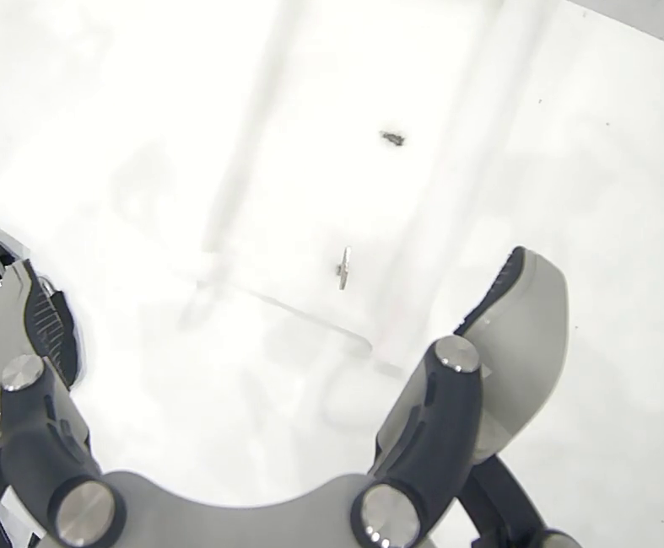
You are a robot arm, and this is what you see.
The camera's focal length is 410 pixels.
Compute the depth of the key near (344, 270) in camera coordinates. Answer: It's 10.8 in away.
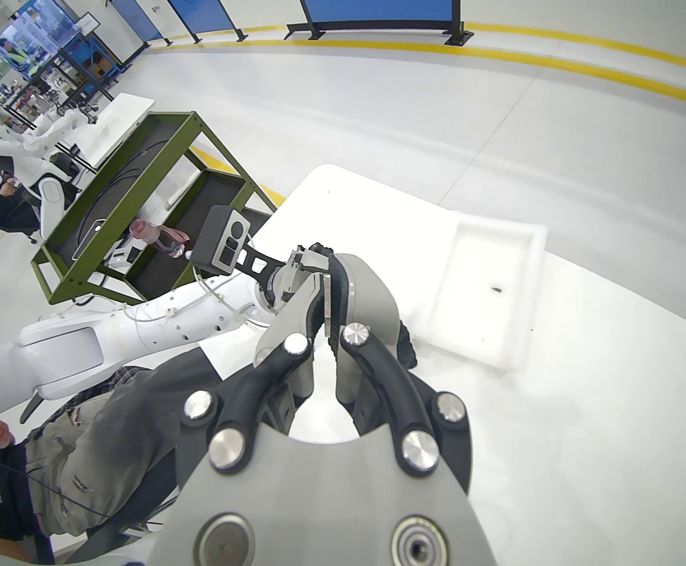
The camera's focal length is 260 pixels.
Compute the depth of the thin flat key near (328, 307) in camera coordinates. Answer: It's 4.7 in away.
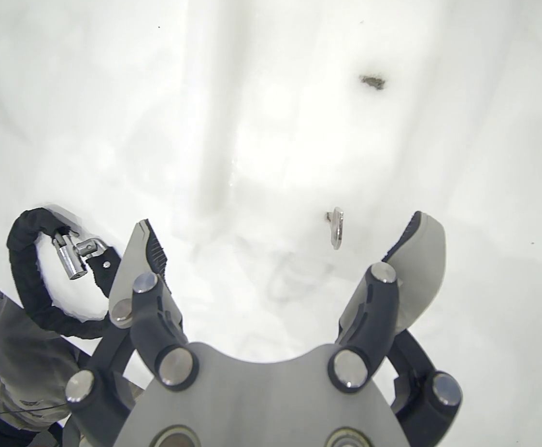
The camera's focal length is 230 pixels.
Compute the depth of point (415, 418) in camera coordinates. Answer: It's 2.5 in away.
